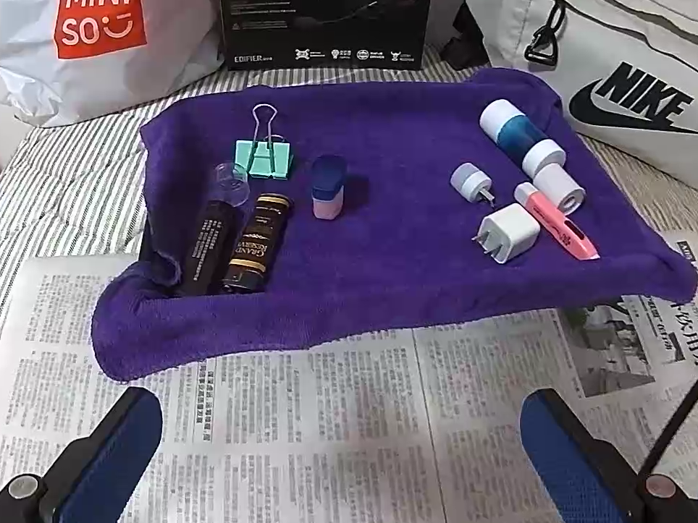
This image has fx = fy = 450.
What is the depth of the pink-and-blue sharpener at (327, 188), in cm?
29.5
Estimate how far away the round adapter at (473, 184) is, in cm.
31.9
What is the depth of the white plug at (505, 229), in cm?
27.9
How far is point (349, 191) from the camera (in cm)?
31.6
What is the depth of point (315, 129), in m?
0.356
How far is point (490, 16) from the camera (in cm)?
39.3
